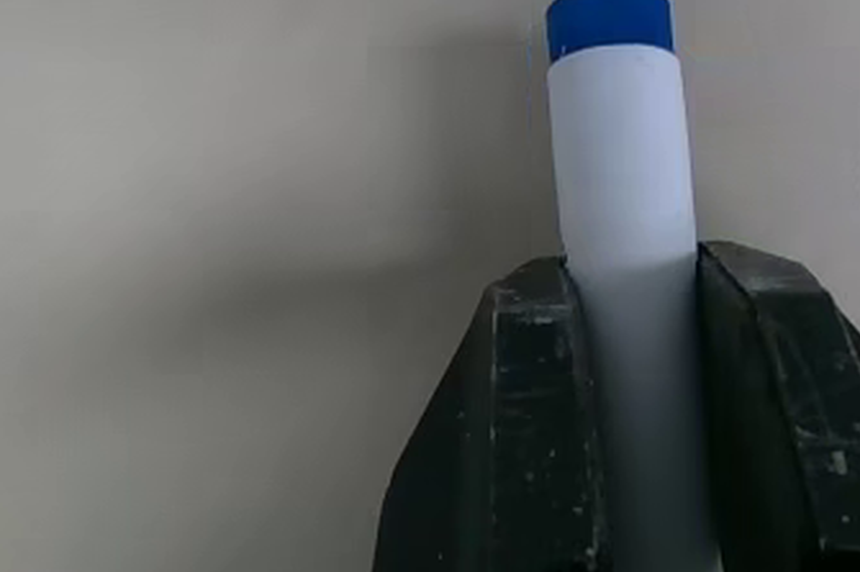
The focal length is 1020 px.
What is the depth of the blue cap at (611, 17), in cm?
10.0
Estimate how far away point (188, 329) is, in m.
0.11
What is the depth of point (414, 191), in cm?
11.1
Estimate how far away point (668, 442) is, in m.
0.09
